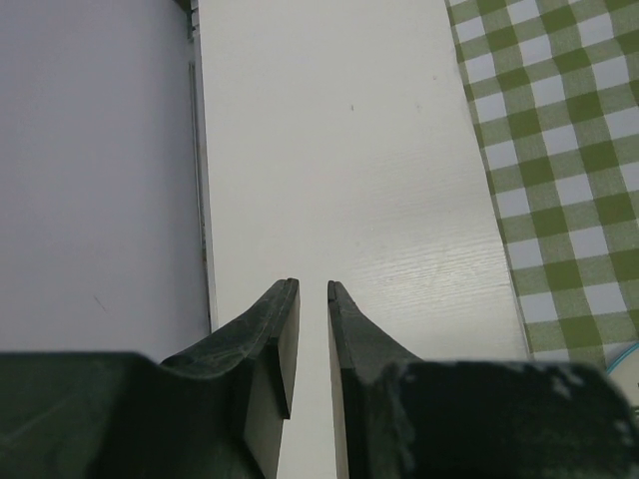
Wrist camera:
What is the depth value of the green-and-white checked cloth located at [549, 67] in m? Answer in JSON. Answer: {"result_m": 0.362}
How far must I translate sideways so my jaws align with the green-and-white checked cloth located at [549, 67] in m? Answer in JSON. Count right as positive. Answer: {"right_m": 0.212}
